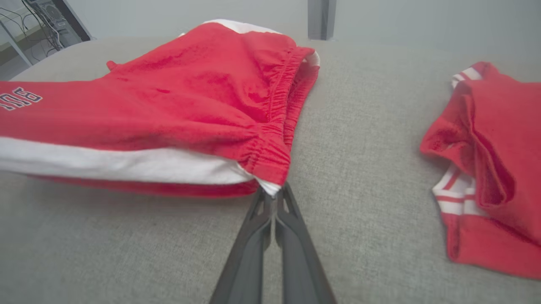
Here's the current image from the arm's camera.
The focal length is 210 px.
Which is nearest the camera out of point [430, 40] and point [367, 181]? Going with point [367, 181].
Which object lies further away from the lens, point [442, 158] or point [230, 51]? Point [230, 51] is further.
What depth would a depth sensor at the camera report for the garment at [190, 84]? Give it in inches. Round it. The camera is 8 inches from the garment at [190, 84].
Would you say point [300, 115] is behind point [242, 250], depth-wise, from the camera's view? yes
From the camera's point of view, is point [459, 189] more than 7 inches away? no
